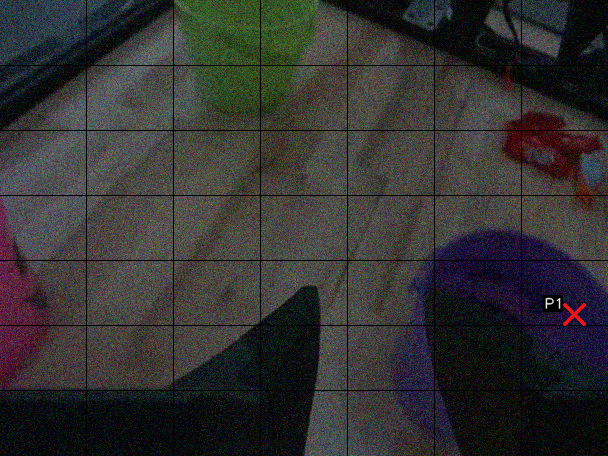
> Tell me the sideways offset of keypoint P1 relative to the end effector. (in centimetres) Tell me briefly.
It comes to 16.3 centimeters to the right.
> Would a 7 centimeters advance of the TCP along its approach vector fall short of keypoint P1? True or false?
True
